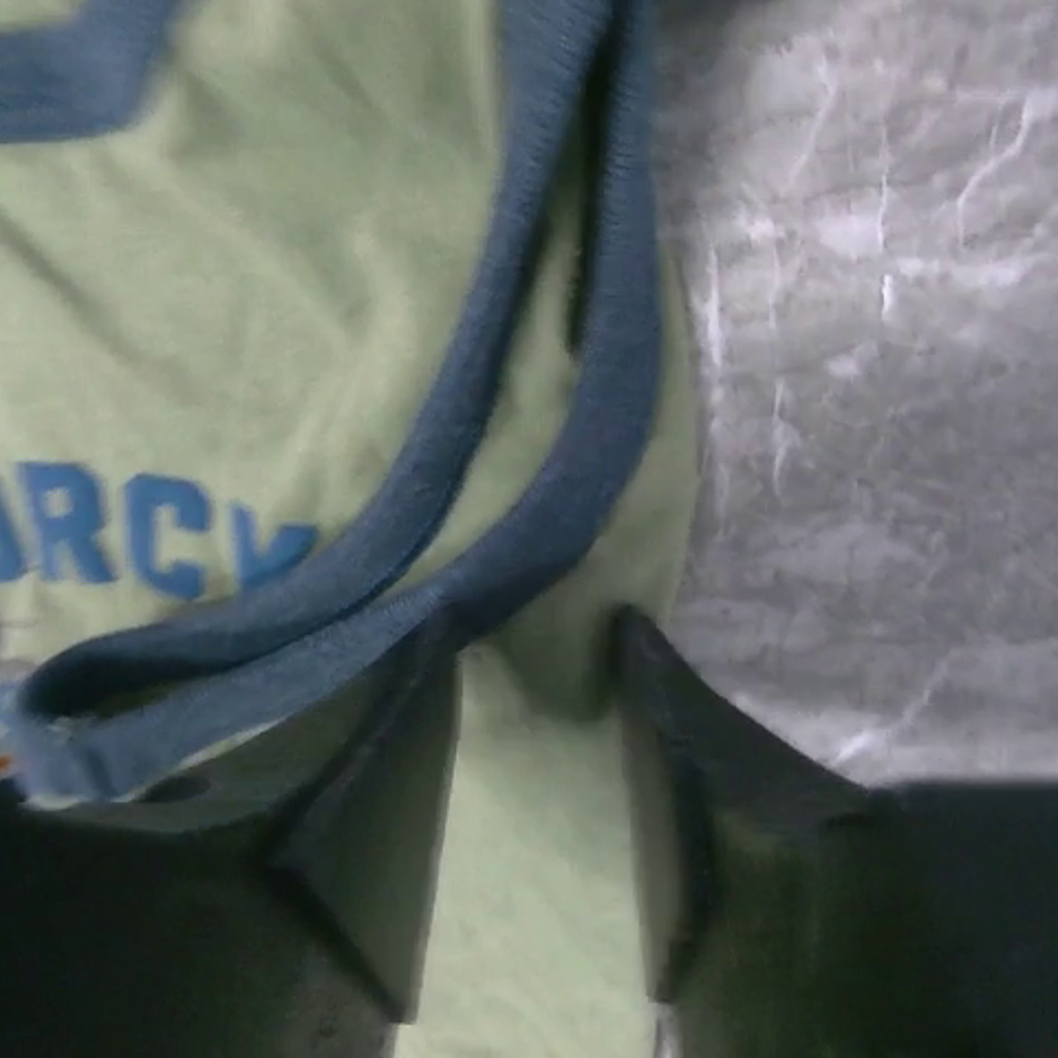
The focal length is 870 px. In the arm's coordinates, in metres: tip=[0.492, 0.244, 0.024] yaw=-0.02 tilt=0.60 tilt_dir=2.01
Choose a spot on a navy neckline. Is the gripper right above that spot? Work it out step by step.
Navy neckline: pixel (69, 78)
Spot straight below the gripper: (538, 632)
Gap right in the image ≈ -0.080 m
Gap up in the image ≈ 0.090 m
Image right, in the arm's axes = (cos(yaw), sin(yaw)) = (cos(-0.02), sin(-0.02)) = (1.000, -0.020)
Image up, in the arm's axes = (-sin(yaw), cos(yaw)) = (0.020, 1.000)
Move = gap right · image right + gap up · image up = -0.080 · (1.000, -0.020) + 0.090 · (0.020, 1.000) = (-0.078, 0.092) m
New position = tip + move = (0.492, 0.244) + (-0.078, 0.092) = (0.414, 0.336) m
Distance to move = √((-0.078)² + 0.092²) = 0.121 m
Lined up (within 0.02 m)? 0.121 ≥ 0.02, so no
